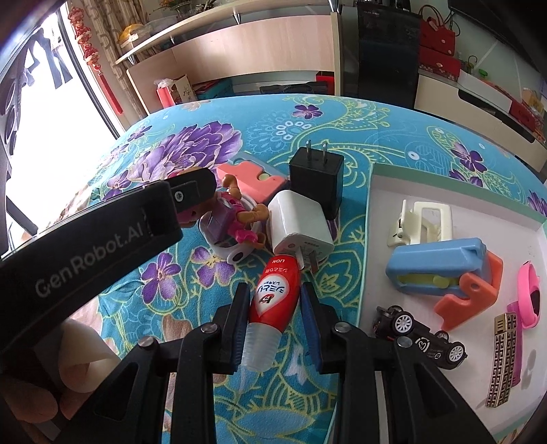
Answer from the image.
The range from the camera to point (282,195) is 14.9 centimeters.
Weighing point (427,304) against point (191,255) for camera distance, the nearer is point (427,304).
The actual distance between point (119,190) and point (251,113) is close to 23.7 centimeters.
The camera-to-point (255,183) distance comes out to 18.2 centimeters.
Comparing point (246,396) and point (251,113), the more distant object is point (251,113).
